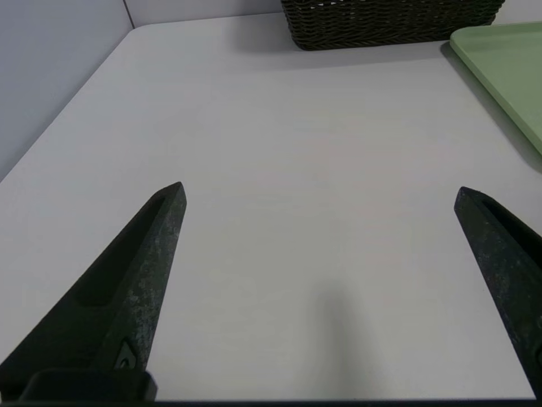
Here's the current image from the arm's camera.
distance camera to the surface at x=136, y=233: 3.8 inches
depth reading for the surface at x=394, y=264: 8.1 inches
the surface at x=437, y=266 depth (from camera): 7.9 inches
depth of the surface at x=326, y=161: 11.1 inches
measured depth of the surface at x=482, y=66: 14.2 inches
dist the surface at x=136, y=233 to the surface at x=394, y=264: 6.1 inches
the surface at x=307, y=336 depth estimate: 7.2 inches
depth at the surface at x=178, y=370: 7.0 inches
